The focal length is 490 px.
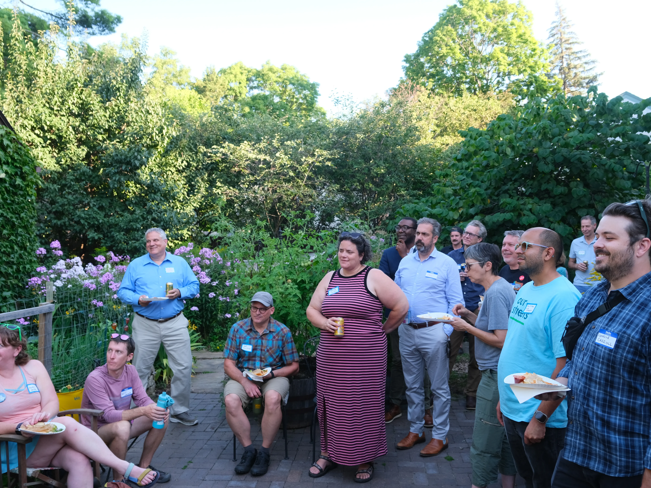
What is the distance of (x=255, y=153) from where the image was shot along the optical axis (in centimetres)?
1469

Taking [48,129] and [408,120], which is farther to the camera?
[408,120]

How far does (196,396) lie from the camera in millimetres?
5813

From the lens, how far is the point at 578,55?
39.5 meters

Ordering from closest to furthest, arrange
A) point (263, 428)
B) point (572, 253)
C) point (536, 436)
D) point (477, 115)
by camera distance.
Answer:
point (536, 436) → point (263, 428) → point (572, 253) → point (477, 115)

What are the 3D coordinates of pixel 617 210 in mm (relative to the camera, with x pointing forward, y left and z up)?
(1846, -1103, 128)

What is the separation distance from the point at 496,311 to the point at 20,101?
1247 centimetres

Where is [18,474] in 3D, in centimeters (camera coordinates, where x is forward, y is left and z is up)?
(320, 200, -150)

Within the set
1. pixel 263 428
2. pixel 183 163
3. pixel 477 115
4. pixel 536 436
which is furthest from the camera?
pixel 477 115

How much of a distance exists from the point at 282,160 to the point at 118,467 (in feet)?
38.9

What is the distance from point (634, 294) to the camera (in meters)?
1.79

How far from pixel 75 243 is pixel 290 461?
10825mm

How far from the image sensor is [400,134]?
15.4m

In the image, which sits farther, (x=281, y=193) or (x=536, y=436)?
(x=281, y=193)

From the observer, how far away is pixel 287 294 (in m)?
4.90

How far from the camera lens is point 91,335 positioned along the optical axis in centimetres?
541

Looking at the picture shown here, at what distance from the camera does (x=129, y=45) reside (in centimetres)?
1440

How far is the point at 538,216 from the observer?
681 centimetres

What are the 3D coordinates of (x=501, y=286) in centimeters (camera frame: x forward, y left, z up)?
(326, -117, -28)

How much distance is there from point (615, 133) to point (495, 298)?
4829mm

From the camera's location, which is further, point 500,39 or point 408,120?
point 500,39

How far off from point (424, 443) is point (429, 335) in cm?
103

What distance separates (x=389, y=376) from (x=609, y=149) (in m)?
4.42
